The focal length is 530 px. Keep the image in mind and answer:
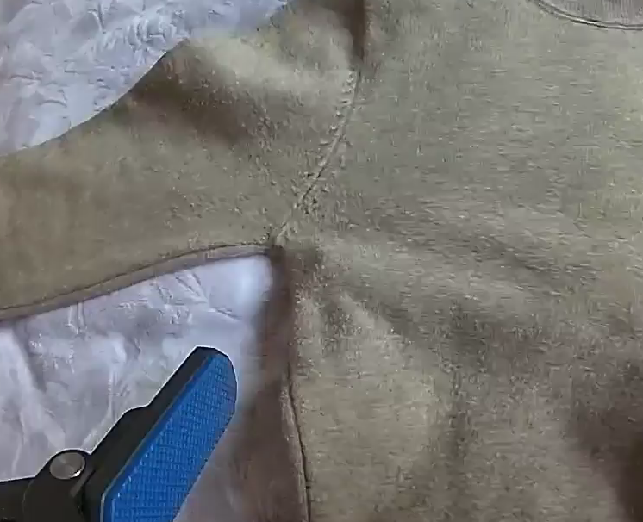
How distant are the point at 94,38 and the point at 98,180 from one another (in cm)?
14.2

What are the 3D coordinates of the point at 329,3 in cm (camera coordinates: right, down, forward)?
(-0.1, -17.2, 33.1)

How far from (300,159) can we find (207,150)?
65mm

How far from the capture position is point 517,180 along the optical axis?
26.9 centimetres

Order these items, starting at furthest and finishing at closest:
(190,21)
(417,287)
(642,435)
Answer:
(190,21) → (417,287) → (642,435)

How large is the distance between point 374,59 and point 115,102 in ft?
0.64

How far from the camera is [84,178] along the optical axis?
0.35m

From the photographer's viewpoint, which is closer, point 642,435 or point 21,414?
point 642,435

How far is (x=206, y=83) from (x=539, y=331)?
24.8cm

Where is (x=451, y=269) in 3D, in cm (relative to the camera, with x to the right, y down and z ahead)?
(6.6, 0.5, 26.5)

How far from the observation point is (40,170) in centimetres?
35.7

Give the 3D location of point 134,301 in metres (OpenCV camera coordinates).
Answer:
(-0.116, 0.027, 0.315)

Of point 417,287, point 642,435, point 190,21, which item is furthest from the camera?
point 190,21

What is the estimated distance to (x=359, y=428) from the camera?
248 millimetres

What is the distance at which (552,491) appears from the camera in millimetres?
216

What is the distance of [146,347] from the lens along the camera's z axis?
1.009ft

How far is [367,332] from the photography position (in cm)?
26.4

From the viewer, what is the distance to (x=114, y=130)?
13.94 inches

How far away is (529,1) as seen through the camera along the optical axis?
291mm

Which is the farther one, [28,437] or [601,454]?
[28,437]

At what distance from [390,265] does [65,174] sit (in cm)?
24.3

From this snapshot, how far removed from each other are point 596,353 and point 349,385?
12.2cm
